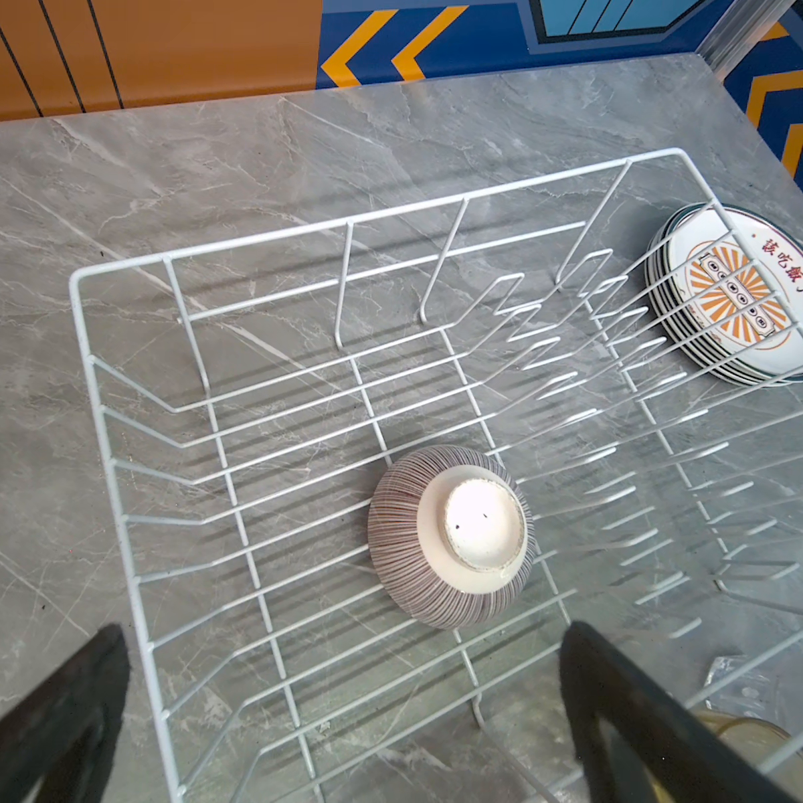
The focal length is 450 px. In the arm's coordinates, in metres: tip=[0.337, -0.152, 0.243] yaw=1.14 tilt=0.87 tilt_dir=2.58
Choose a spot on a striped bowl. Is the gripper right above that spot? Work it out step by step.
Striped bowl: at (450, 536)
Spot straight below the gripper: (288, 614)
Gap right in the image ≈ 0.083 m
Gap up in the image ≈ 0.039 m
Image right, in the arm's axes = (cos(yaw), sin(yaw)) = (cos(1.14), sin(1.14)) = (0.418, 0.909)
Image up, in the arm's axes = (-sin(yaw), cos(yaw)) = (-0.909, 0.418)
Move = gap right × image right + gap up × image up = 0.083 × (0.418, 0.909) + 0.039 × (-0.909, 0.418) = (-0.001, 0.092) m
Target = tip + move = (0.337, -0.152) + (-0.001, 0.092) = (0.336, -0.060) m
Distance to move = √((-0.001)² + 0.092²) = 0.092 m
Lined up (within 0.02 m)? 0.092 ≥ 0.02, so no
